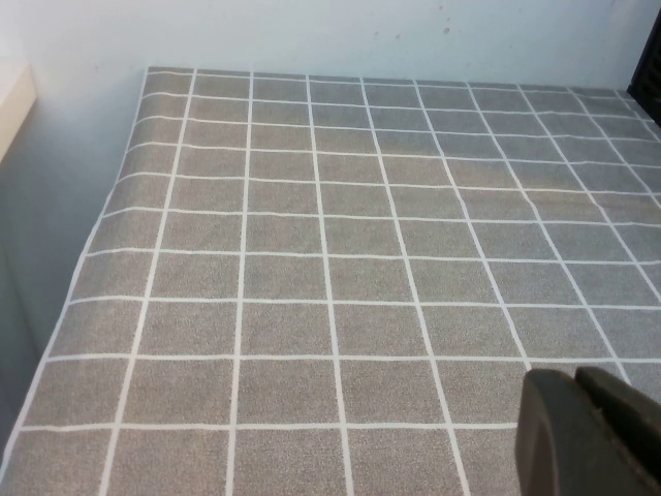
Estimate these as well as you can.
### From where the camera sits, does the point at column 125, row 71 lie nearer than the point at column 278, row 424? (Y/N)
N

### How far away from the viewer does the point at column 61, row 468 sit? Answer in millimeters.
267 mm

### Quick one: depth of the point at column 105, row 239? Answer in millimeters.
384 mm

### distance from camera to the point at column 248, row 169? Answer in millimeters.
458 mm

